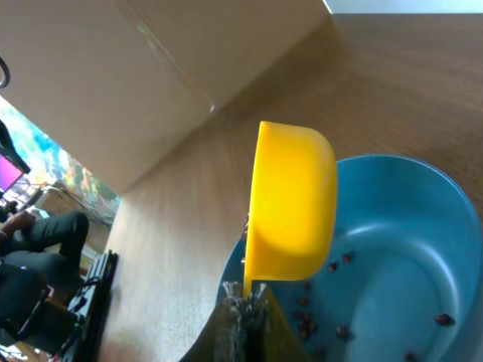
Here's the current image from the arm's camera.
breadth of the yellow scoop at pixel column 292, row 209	3 cm
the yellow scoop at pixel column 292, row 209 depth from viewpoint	10 cm
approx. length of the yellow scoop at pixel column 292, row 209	5 cm
